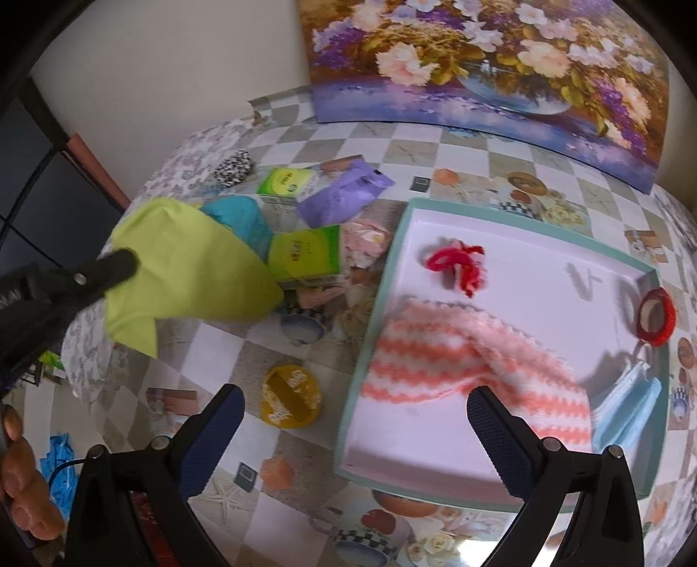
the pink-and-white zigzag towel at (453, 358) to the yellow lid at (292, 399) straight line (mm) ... 121
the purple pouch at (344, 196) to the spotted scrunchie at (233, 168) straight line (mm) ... 187
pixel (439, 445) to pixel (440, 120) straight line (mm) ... 406
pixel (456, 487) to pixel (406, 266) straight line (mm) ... 187
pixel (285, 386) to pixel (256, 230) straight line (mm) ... 124
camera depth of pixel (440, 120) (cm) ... 31
